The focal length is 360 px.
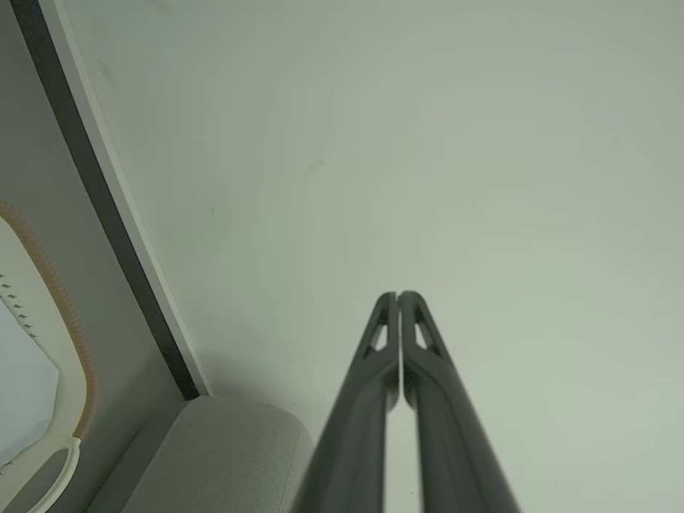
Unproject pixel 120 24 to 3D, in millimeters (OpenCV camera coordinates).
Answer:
(-282, -298, 500)

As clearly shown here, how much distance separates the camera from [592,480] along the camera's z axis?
856mm

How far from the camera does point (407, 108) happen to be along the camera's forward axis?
493 mm

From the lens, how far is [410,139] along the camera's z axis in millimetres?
513

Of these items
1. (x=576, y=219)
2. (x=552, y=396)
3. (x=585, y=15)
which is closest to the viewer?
(x=585, y=15)

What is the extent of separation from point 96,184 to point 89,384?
0.327 meters

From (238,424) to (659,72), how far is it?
2.755 ft

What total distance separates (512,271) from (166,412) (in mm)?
697

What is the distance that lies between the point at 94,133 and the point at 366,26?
0.418 meters

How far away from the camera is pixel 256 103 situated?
1.714ft

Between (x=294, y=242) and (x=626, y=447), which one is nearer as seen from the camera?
(x=294, y=242)

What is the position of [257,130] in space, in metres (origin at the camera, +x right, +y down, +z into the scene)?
(-0.119, -0.180, 0.541)

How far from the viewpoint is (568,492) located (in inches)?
35.53

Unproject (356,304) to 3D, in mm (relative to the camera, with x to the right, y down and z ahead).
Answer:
(28, 90, 673)

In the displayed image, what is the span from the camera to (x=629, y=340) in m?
0.619

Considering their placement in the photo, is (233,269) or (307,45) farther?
(233,269)

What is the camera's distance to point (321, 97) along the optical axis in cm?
50.5

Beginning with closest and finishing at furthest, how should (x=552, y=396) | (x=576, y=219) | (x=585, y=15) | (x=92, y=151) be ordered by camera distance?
(x=585, y=15), (x=576, y=219), (x=92, y=151), (x=552, y=396)

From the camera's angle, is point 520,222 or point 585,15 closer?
point 585,15

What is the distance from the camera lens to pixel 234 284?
2.260ft

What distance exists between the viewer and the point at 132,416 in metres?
0.711

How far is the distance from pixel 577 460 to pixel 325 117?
3.298 ft

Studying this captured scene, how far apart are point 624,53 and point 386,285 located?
474 millimetres
